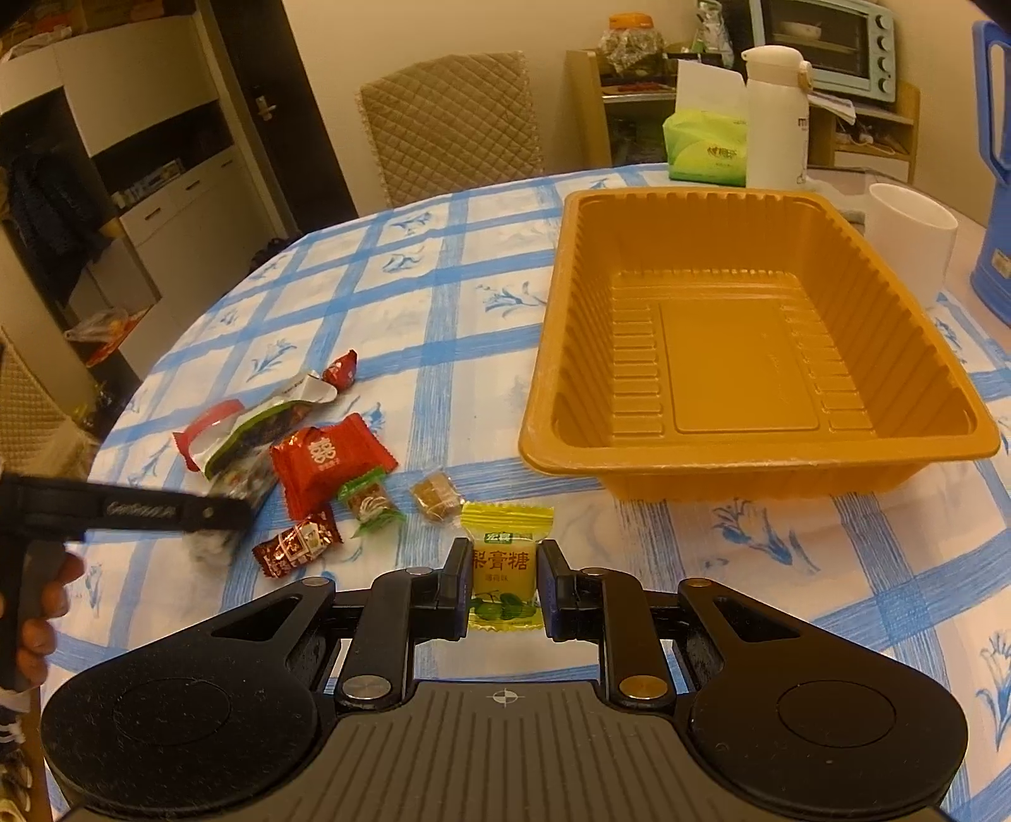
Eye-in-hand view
Input: What horizontal direction, left or right, takes the cube candy at 433,497 to the green tissue box at 704,152 in this picture?
Output: right
Input: In the frame, is the tray at 568,380 to the right or to the left of the red packet at 329,462?
Output: right
Input: Pick the white flask as your reference: is the tray at 568,380 to the left or to the right in the frame?
Output: left
Input: So in this shot, is the yellow candy packet at 506,563 right or left of the green tissue box at 704,152?
Output: left
Input: The dark red candy at 297,544: which way does the tray at 568,380 have to move to get there, right or left?
Output: left
Input: Which direction, right or left, gets the green-wrapped candy at 370,503 over to the tray at 568,380?
Output: right
Input: The cube candy at 433,497 narrower than 0.86 cm? (Y/N)
Output: N
